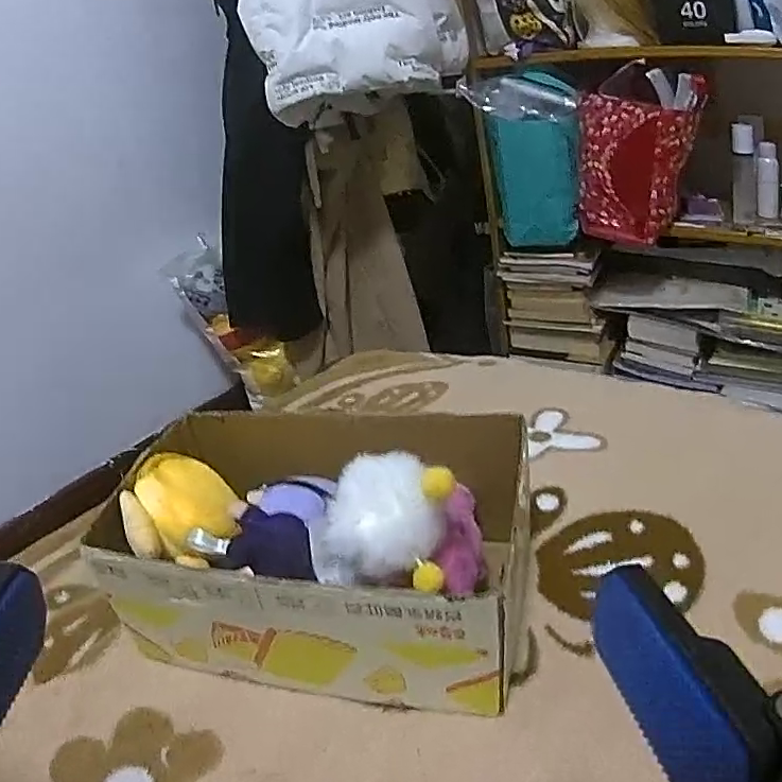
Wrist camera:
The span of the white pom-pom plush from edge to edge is 57 mm.
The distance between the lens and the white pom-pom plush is 300 mm.
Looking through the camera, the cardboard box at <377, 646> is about 315 mm away.
